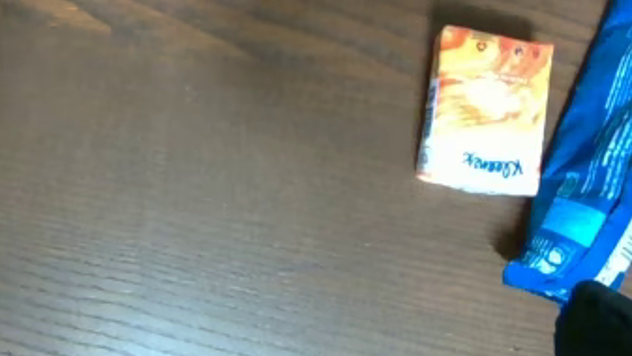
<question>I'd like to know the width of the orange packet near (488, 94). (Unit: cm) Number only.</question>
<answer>5</answer>
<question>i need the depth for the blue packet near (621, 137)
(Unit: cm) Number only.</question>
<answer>28</answer>
